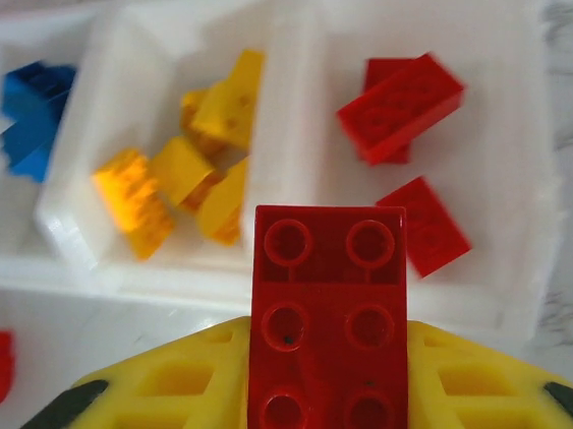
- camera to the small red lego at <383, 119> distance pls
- From the look of it, the small red lego at <383, 119> is 8.5in from the camera.
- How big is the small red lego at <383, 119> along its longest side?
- The estimate for the length of the small red lego at <383, 119> is 2.6in.
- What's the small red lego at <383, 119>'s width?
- The physical width of the small red lego at <383, 119> comes out to 1.4in.
